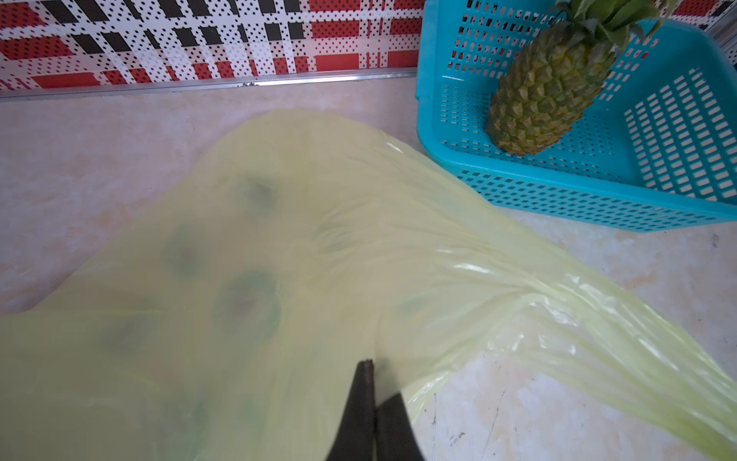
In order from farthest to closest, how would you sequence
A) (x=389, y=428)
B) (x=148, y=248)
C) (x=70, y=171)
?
(x=70, y=171) > (x=148, y=248) > (x=389, y=428)

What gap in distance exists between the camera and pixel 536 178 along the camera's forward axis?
0.210 metres

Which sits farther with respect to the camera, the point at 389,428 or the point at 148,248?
the point at 148,248

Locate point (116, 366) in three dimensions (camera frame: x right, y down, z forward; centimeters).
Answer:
(-22.3, 11.3, 22.5)

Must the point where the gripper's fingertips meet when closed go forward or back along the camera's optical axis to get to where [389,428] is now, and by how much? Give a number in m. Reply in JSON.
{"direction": "back", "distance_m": 0.031}

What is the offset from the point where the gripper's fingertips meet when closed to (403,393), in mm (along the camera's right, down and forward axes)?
(28, 89, 137)

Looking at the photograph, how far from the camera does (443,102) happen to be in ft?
1.225

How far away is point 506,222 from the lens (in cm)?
29.3

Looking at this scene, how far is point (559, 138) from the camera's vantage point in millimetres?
314

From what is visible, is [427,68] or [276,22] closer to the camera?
[427,68]

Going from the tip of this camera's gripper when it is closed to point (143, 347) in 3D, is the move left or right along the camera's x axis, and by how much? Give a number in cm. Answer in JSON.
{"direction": "left", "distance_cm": 20.6}

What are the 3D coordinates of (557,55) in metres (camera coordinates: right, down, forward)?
(0.179, -0.157, 0.250)

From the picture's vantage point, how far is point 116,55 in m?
0.336

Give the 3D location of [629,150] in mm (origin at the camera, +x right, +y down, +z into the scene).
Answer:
(363, -102, 364)

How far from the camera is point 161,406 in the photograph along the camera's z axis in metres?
0.218

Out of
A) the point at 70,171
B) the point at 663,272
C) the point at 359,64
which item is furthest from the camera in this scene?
the point at 359,64

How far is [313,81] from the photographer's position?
39.8 centimetres

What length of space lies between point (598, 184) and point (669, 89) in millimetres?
272

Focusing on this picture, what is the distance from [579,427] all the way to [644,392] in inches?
3.23

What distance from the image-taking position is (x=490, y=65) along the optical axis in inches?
14.76

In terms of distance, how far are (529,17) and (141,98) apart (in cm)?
50.5

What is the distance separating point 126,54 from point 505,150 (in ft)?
1.672

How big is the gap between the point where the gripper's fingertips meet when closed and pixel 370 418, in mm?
27

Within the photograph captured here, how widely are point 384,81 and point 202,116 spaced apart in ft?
0.830

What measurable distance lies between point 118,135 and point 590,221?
573 millimetres

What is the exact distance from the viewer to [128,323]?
23.8 cm

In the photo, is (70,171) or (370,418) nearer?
(370,418)
